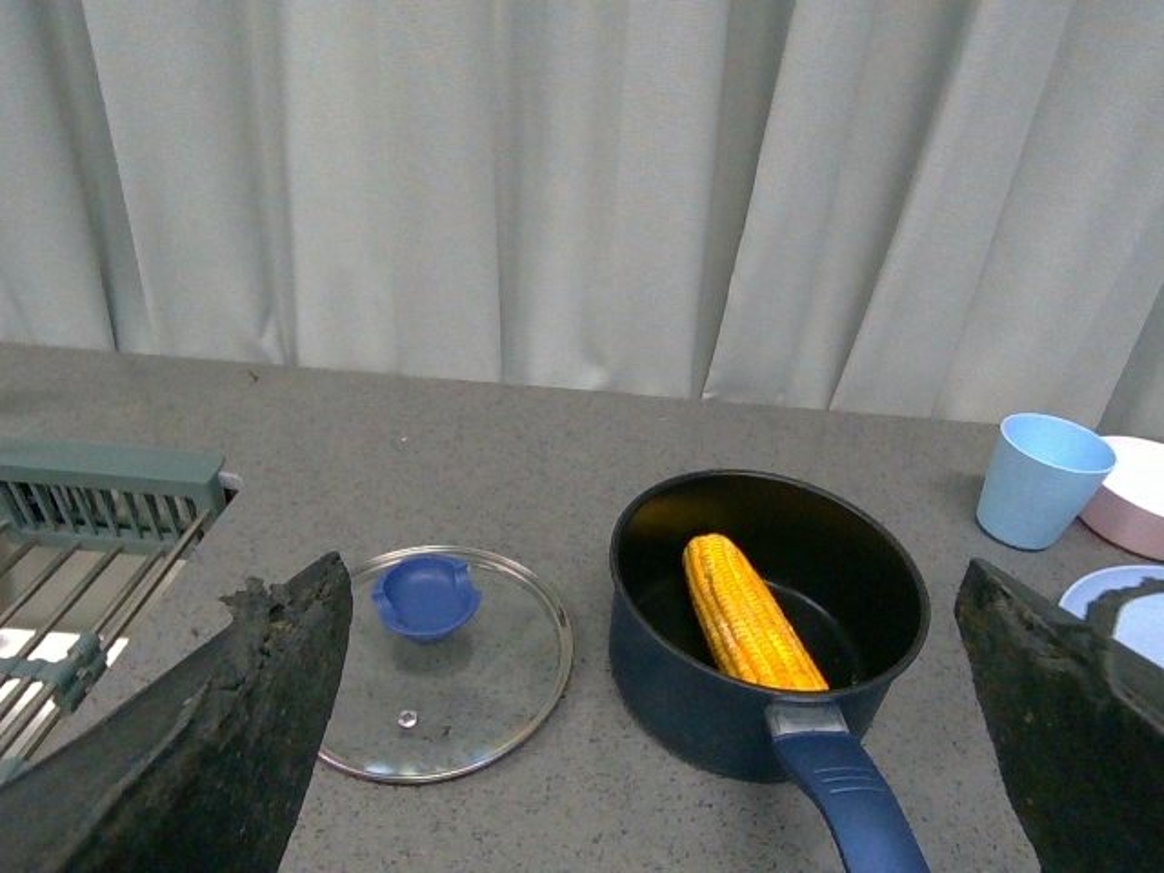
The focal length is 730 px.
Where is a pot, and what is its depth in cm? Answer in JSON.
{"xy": [728, 692], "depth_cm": 33.4}
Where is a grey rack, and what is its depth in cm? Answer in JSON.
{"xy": [91, 528], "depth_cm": 60.9}
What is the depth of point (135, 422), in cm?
63.2
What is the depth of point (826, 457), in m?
0.646
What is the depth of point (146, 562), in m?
0.591
